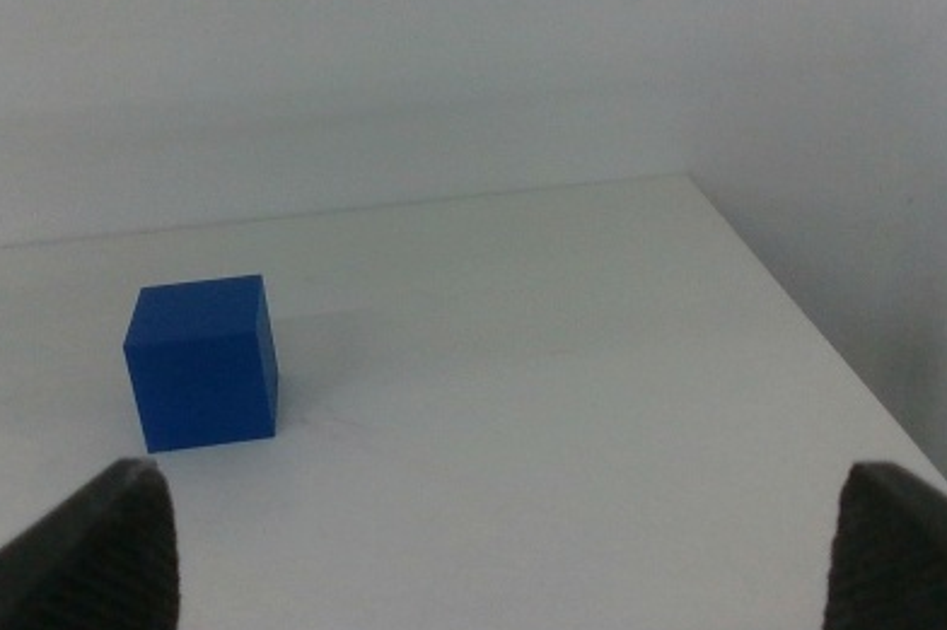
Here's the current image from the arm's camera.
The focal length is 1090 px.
Say how far the tool tip is from the blue cube.
32.9 centimetres.
